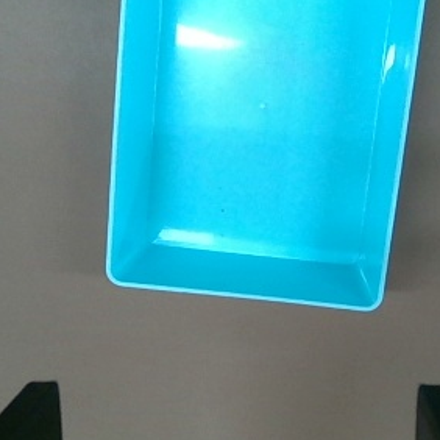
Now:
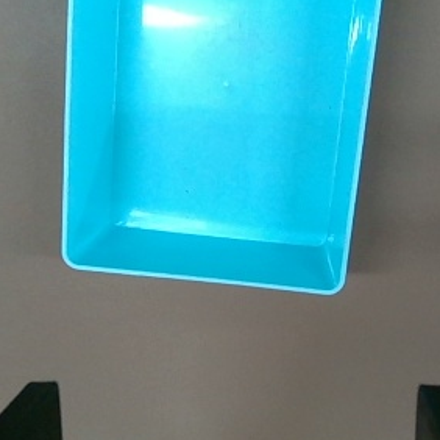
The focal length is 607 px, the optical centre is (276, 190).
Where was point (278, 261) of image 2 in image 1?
[313, 278]
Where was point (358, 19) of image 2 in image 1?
[391, 45]
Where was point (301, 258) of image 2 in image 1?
[336, 275]
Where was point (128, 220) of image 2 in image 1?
[165, 238]
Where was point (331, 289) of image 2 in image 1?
[368, 306]
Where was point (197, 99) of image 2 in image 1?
[234, 120]
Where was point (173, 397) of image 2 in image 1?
[205, 413]
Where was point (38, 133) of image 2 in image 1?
[78, 152]
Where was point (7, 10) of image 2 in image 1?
[51, 33]
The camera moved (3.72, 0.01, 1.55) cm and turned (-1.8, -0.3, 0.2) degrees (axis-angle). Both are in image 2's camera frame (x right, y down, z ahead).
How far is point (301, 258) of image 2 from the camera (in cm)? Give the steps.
Same point in image 1: (336, 275)
Lens distortion: small
Corrected for the turn = (336, 275) rotated by (1.8, 0.3, -0.2) degrees = (339, 255)
Parallax in x = 339 − 301 = 38 px
Pixels from centre = 339 − 276 = 63 px
Depth = (focal length × move right − pixels from centre × move ahead) ÷ parallax = (607 × 3.72 − 63 × 1.55) ÷ 38 = (2258.04 − 97.65) ÷ 38 = 2160.39 ÷ 38 = 56.9 cm
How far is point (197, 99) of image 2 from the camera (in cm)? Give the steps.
Same point in image 1: (234, 120)
Lens distortion: small
Corrected for the turn = (234, 120) rotated by (1.8, 0.3, -0.2) degrees = (237, 101)
Parallax in x = 237 − 197 = 40 px
Pixels from centre = 237 − 276 = -39 px
Depth = (focal length × move right − pixels from centre × move ahead) ÷ parallax = (607 × 3.72 − (-39) × 1.55) ÷ 40 = (2258.04 − (-60.45)) ÷ 40 = 2318.49 ÷ 40 = 58.0 cm
